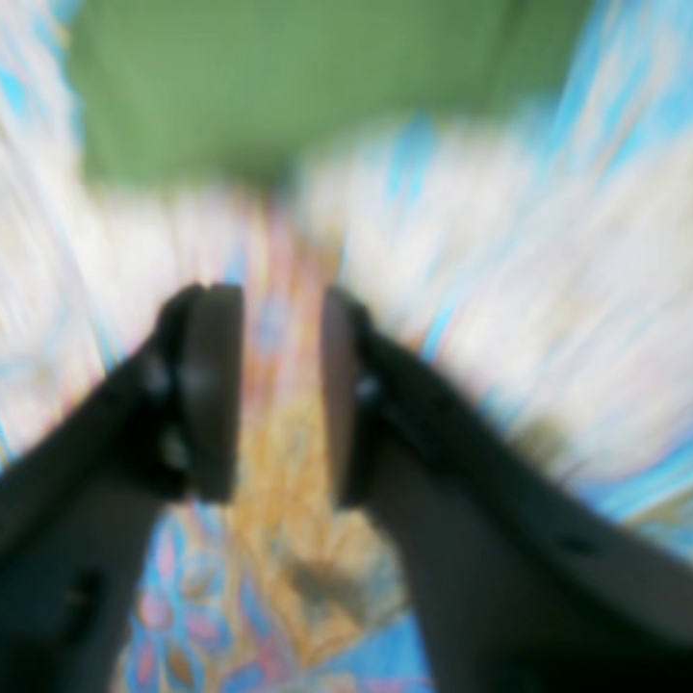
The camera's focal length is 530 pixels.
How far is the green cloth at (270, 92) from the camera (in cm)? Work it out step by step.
True size: about 22.8 cm
Edge pixels: (77, 92), (550, 92)
Size in pixels = 550 - 77 = 473 px
Depth = focal length * true size / size in pixels = 530 * 22.8 / 473 = 25.5 cm
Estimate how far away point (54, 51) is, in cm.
29.8
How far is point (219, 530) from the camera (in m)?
0.23
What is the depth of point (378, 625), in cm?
20.1
